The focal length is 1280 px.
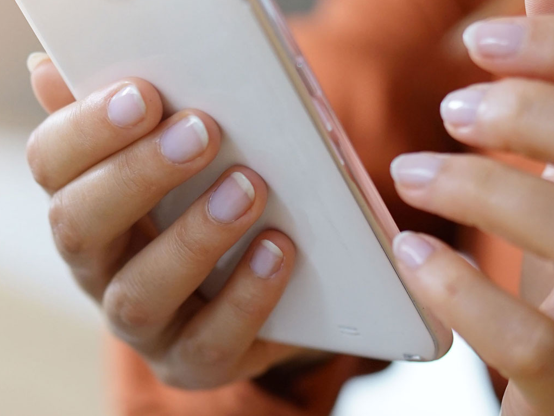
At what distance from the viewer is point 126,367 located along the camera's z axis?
744 millimetres

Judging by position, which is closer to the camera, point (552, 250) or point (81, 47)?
point (552, 250)

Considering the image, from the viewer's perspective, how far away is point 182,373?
1.81ft

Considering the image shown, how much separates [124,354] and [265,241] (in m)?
0.30

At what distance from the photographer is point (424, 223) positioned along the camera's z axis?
0.84 m

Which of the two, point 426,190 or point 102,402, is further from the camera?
point 102,402

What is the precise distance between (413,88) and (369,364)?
0.77ft

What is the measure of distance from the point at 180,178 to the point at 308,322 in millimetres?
94

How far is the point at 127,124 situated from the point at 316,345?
135 mm

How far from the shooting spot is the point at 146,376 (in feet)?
2.42

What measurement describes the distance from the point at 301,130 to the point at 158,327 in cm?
15

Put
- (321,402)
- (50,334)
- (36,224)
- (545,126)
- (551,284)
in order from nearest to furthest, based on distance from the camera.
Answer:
(545,126) < (551,284) < (321,402) < (50,334) < (36,224)

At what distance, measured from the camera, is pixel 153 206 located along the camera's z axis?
47cm

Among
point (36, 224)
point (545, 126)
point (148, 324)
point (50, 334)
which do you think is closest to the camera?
point (545, 126)

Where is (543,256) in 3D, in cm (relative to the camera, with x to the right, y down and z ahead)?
(7, 1, 36)

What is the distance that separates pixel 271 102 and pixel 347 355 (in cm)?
32

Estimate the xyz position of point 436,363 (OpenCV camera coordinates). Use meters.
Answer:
(0.17, 0.17, 1.40)

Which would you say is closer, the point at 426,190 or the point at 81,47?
the point at 426,190

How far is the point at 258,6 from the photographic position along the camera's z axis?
1.20 feet

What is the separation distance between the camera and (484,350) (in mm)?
367

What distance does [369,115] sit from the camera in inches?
33.4

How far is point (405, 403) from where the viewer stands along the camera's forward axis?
142 cm

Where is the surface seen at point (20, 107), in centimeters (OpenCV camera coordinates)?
(-53, -21, 259)
